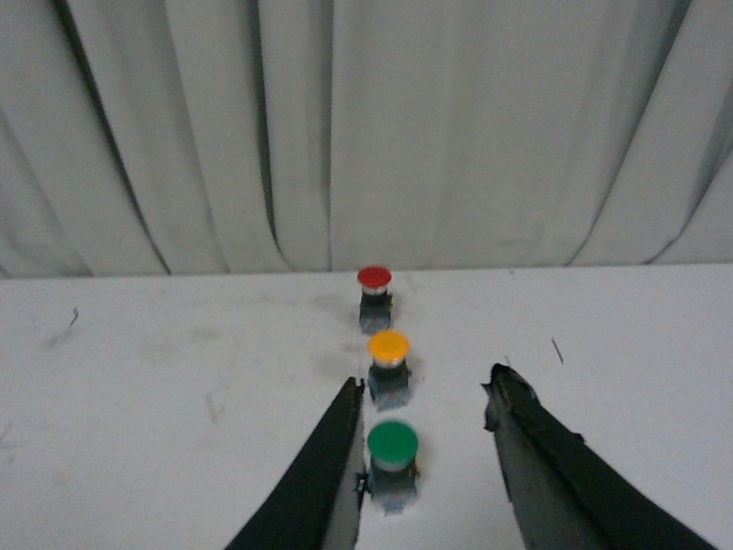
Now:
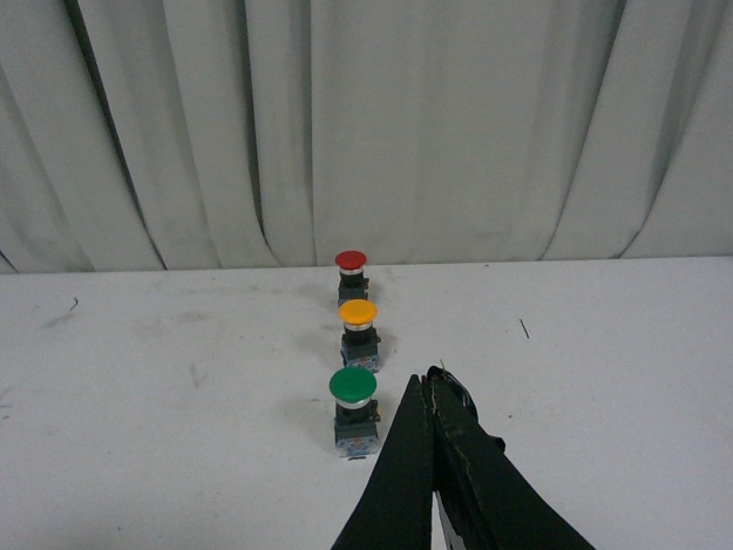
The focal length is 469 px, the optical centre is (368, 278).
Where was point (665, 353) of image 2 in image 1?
[706, 382]
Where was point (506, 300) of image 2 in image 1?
[535, 316]
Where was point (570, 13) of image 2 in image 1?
[629, 5]
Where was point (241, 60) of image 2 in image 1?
[252, 55]
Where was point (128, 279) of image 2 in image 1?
[129, 286]
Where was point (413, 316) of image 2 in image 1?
[439, 334]
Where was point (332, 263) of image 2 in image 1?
[349, 270]
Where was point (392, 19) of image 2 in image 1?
[428, 11]
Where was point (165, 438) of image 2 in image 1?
[186, 485]
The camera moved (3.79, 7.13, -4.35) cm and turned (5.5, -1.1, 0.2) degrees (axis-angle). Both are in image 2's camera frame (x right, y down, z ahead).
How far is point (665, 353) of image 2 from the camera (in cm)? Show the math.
In image 1: (706, 382)
Lens distortion: small
Without the rotation = (706, 382) rotated by (-5.5, 1.1, -0.2) degrees = (730, 431)
Disparity in y = 431 - 353 = 78 px
Pixels from centre = 431 - 278 = 153 px
Depth = (focal length * move down - pixels from centre * move ahead) / disparity = (469 * 7.13 - 153 * (-4.35)) / 78 = (3343.97 - (-665.55)) / 78 = 4009.52 / 78 = 51.4 cm
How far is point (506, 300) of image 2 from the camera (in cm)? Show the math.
In image 1: (535, 316)
Lens distortion: small
Without the rotation = (535, 316) rotated by (-5.5, 1.1, -0.2) degrees = (548, 362)
Disparity in y = 362 - 300 = 62 px
Pixels from centre = 362 - 278 = 84 px
Depth = (focal length * move down - pixels from centre * move ahead) / disparity = (469 * 7.13 - 84 * (-4.35)) / 62 = (3343.97 - (-365.4)) / 62 = 3709.37 / 62 = 59.8 cm
